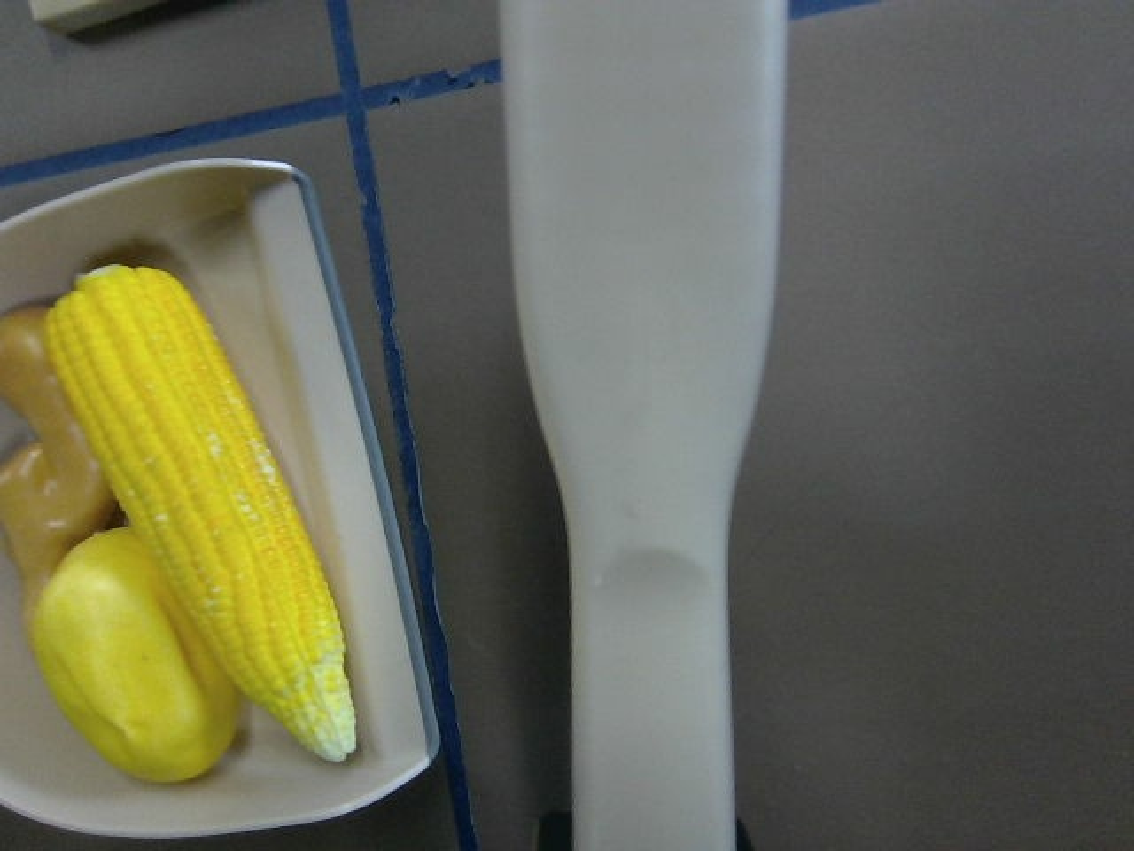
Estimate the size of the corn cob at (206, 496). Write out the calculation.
Physical span: about 20.5 cm
Edges: (94, 271), (338, 760)
Span in the image = sqrt((338 - 94)^2 + (760 - 271)^2) = 546 px
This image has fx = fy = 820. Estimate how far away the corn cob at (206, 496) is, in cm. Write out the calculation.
Distance = focal length * physical span / span in the image = 820 * 20.5 / 546 = 30.8 cm
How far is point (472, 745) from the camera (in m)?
0.410
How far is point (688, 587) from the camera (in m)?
0.146
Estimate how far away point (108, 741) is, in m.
0.310
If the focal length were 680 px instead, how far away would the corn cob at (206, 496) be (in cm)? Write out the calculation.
Distance = focal length * physical span / span in the image = 680 * 20.5 / 546 = 25.5 cm
